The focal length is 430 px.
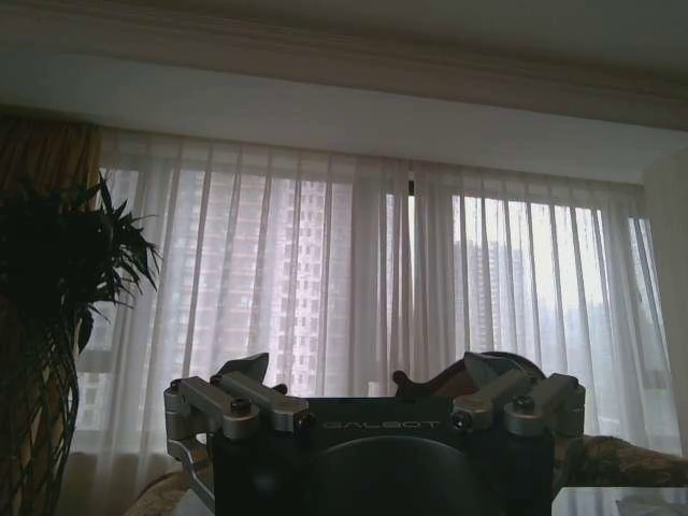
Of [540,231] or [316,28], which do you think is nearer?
[316,28]

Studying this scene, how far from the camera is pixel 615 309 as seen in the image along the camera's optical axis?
2.879 metres

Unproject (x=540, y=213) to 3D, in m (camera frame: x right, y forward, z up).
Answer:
(1.352, 2.955, 0.338)

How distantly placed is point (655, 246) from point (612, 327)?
0.667 m

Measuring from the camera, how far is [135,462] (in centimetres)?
223.3

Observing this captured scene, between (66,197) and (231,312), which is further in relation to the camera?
(231,312)

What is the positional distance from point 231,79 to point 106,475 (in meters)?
2.110

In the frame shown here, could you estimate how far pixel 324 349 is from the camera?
249.7 cm

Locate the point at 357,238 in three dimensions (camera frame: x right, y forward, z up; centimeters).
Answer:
(6.8, 268.6, 14.9)

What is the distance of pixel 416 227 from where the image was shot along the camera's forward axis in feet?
9.171

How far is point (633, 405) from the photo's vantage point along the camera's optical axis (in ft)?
8.995

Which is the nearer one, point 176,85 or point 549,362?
point 176,85

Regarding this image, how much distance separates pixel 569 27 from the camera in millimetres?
1837

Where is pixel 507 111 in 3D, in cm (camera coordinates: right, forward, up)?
(78.9, 206.8, 73.6)

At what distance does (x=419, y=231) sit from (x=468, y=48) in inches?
44.66

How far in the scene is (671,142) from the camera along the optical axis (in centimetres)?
228.1

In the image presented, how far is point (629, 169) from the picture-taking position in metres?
2.680

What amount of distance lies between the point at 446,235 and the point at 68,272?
6.957 ft

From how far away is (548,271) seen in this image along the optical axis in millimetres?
2863

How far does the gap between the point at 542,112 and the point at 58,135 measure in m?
2.606

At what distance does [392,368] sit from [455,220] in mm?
1067
